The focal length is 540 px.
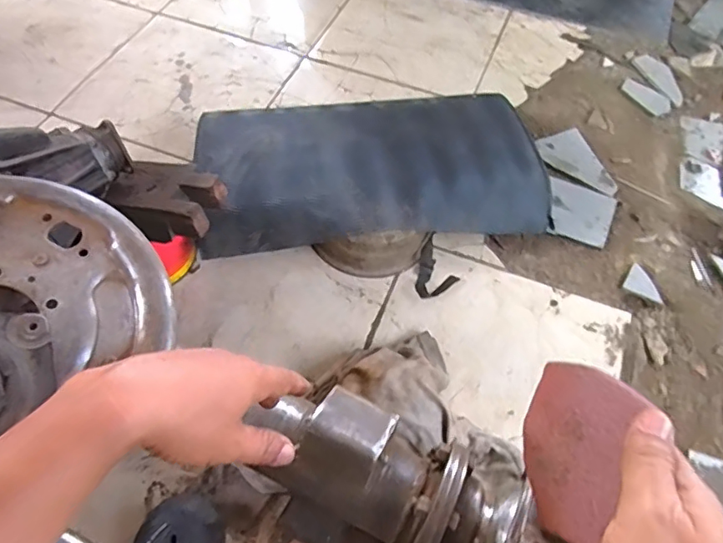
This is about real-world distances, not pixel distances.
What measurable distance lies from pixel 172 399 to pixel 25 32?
1.25 m

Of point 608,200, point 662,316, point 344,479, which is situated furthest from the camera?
point 608,200

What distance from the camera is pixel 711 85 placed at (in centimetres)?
119.6

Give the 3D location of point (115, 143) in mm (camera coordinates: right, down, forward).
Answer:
(-341, -178, 747)

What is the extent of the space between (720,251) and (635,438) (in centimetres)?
87.0

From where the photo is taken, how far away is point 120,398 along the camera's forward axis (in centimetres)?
28.2

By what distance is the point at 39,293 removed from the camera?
0.48 meters

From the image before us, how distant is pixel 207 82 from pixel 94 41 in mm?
270

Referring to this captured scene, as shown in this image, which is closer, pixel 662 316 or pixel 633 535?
pixel 633 535

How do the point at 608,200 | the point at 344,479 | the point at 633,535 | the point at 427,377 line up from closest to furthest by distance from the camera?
the point at 633,535 → the point at 344,479 → the point at 427,377 → the point at 608,200

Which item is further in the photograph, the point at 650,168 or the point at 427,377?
the point at 650,168

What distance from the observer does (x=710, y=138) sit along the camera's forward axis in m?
1.11

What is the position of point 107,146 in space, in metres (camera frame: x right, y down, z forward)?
(-0.346, -0.170, 0.733)

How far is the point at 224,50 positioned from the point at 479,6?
62.2 cm

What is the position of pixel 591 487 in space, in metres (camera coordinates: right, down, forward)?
(0.130, 0.122, 0.303)

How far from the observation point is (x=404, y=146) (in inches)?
36.94

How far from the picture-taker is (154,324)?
1.589 ft

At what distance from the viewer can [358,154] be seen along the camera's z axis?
90.2 centimetres

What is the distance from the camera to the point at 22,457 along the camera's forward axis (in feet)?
0.85

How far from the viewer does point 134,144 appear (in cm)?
106.0

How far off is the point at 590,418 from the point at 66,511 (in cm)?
29.0

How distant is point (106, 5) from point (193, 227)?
0.85 m
